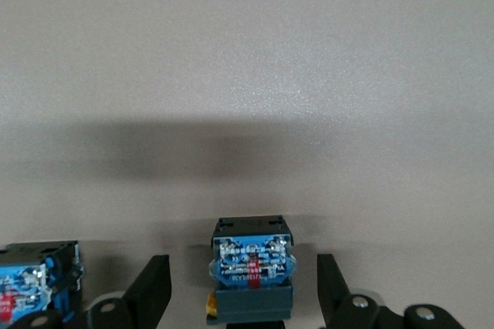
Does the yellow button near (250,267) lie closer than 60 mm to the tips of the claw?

yes

